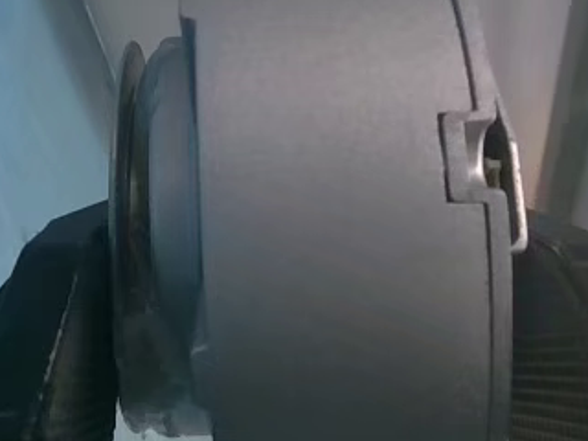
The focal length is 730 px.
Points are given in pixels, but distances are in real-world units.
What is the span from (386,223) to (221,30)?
27 mm

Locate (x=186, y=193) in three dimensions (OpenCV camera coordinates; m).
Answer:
(-0.012, -0.003, 0.078)

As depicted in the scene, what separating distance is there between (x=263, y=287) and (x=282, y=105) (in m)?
0.019

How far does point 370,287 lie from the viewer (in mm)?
72

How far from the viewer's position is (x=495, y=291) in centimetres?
7.4

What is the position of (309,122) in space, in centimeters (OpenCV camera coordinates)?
(0.1, -1.0, 7.4)

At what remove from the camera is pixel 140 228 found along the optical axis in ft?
0.262

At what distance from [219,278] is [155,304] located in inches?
0.51

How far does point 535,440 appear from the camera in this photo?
86 mm

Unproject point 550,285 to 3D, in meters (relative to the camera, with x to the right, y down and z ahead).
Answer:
(0.027, 0.007, 0.081)

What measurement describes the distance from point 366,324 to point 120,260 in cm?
2.8

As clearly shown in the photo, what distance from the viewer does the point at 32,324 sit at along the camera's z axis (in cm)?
7.0

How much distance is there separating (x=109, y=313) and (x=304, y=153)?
3.1cm

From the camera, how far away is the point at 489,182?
7.8 cm

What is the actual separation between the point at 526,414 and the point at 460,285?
2.4cm

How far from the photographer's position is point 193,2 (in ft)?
0.263

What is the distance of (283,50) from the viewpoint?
77mm

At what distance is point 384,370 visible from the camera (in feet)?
0.240
